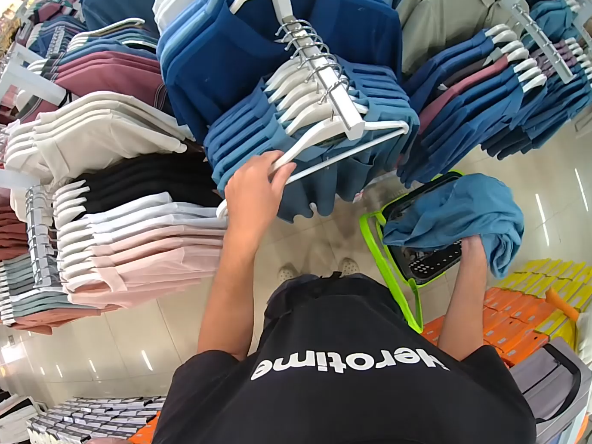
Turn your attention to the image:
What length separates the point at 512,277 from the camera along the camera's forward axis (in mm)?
1306

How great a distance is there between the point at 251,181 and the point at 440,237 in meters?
0.440

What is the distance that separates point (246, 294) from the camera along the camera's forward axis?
373 millimetres

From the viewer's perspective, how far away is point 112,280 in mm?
437

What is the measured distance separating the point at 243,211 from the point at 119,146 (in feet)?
1.158

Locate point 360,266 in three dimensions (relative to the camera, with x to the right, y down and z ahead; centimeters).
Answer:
(37.2, 25.3, 145.9)

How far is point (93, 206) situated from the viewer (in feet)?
1.430

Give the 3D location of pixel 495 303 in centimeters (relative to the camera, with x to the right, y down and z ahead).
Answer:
(117.3, 44.5, 115.4)

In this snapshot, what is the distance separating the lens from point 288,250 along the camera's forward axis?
1526 mm

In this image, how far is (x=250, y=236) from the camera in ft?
1.149

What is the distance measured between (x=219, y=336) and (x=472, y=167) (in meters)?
1.840

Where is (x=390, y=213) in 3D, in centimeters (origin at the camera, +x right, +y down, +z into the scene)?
(40.5, -4.0, 107.7)

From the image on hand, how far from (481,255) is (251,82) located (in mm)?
520

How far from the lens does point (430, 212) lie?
564 millimetres

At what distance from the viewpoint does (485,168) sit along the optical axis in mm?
1450

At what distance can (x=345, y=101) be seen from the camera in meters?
0.255

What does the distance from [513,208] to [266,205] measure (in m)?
0.434
